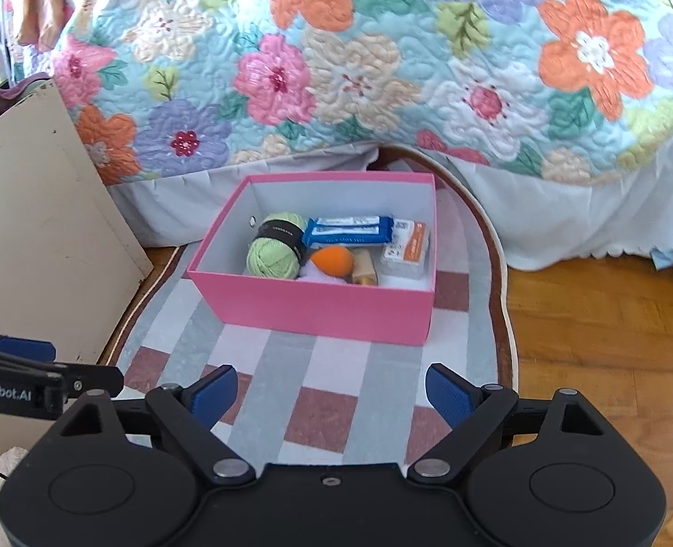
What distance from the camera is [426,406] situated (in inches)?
13.58

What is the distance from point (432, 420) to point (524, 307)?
0.211 m

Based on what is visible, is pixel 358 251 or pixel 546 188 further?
pixel 358 251

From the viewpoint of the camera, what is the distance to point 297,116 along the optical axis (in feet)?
1.544

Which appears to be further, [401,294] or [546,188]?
[546,188]

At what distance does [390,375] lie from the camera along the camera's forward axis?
37.6cm

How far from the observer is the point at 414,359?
15.23 inches

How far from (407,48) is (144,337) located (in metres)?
0.528

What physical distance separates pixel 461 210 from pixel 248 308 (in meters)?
0.319

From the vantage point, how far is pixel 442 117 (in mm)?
369

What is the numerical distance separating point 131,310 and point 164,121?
315 millimetres

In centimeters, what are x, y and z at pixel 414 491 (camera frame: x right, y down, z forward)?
(1.4, 3.8, 5.0)

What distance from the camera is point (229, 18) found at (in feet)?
1.315

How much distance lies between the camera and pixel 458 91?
0.332 metres

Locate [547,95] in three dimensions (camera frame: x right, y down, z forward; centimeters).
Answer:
(21.9, -18.8, 26.9)

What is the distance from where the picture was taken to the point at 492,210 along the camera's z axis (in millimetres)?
425

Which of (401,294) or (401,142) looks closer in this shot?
(401,294)

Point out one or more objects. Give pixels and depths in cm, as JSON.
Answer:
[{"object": "green yarn ball", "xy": [276, 250], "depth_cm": 43.8}, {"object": "wooden floor", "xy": [609, 323], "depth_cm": 37.4}, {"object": "blue snack packet", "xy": [348, 230], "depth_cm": 45.8}, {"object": "floral quilt", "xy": [380, 67], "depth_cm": 34.3}, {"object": "orange sponge", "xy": [332, 260], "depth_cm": 42.9}, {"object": "pink box", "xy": [316, 307], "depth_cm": 37.2}]
